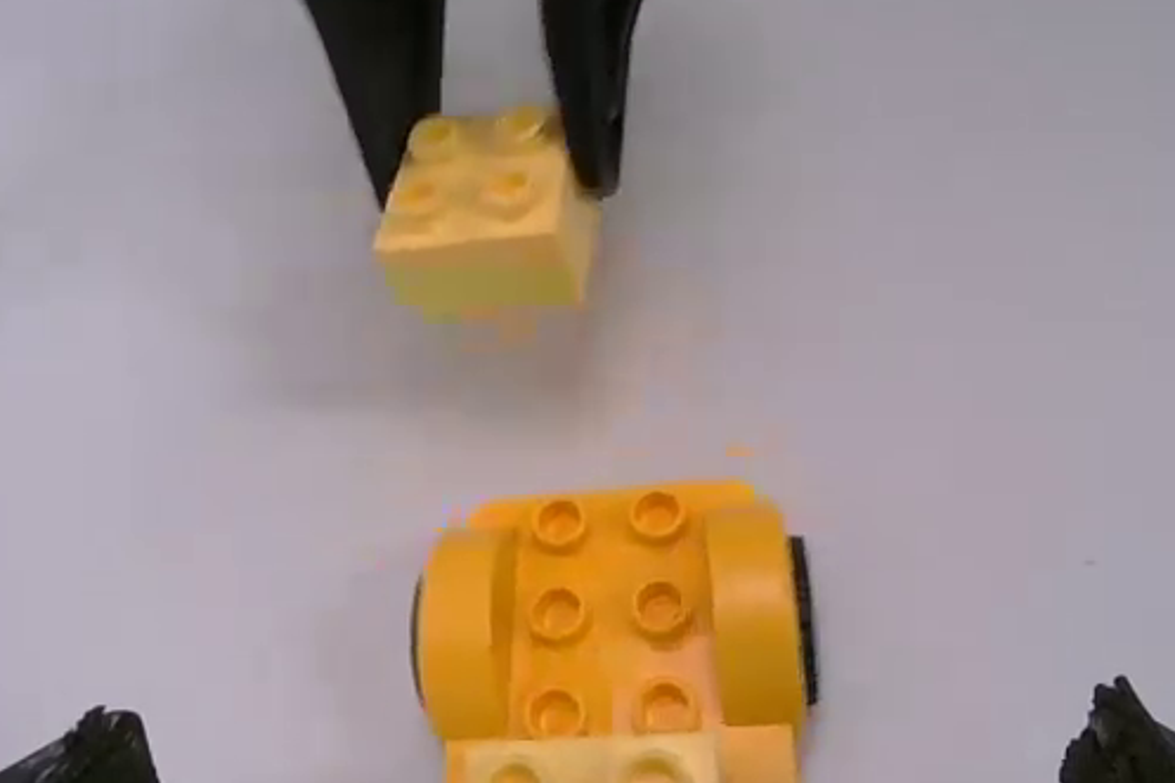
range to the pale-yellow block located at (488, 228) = 156 millimetres.
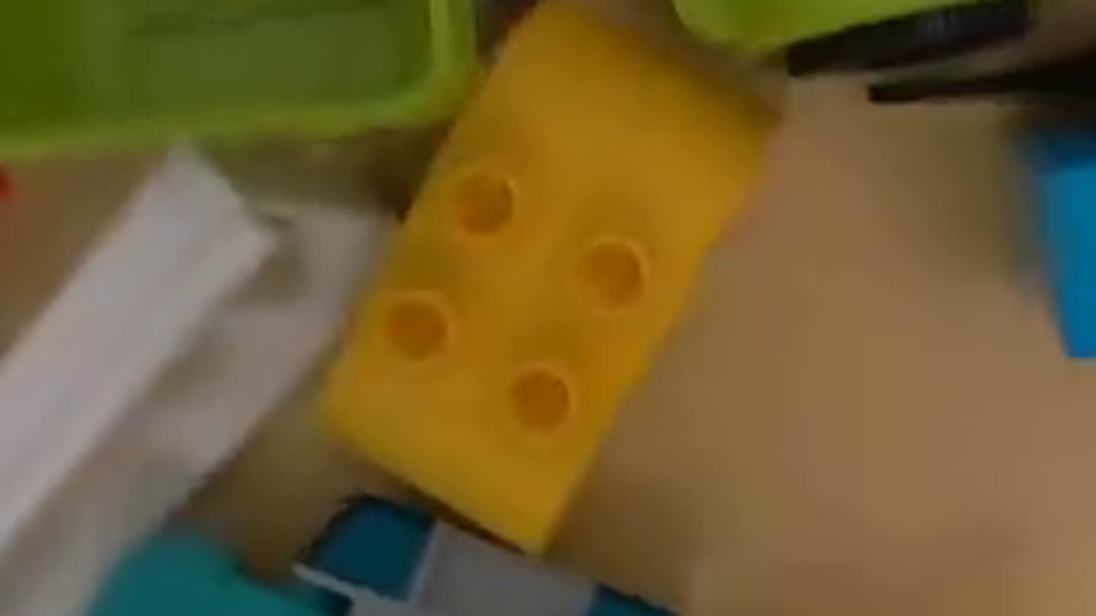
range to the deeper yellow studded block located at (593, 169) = 153 millimetres.
